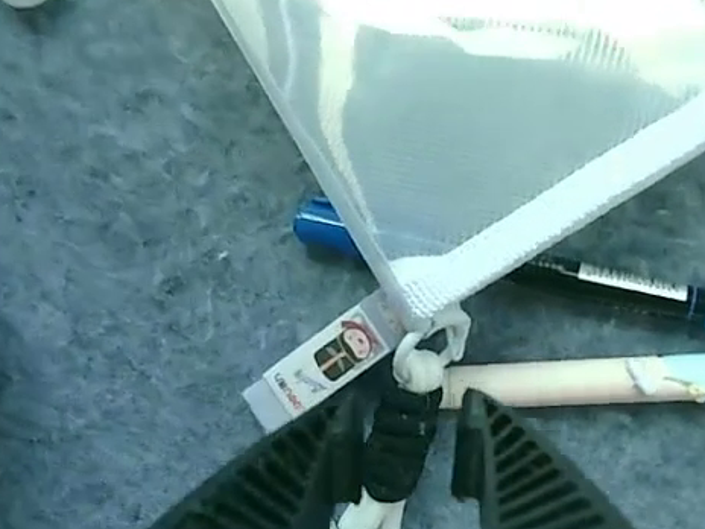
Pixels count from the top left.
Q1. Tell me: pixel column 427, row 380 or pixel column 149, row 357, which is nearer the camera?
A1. pixel column 427, row 380

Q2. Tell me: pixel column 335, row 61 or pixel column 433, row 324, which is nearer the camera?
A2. pixel column 433, row 324

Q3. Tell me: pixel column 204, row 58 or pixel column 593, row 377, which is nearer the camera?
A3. pixel column 593, row 377

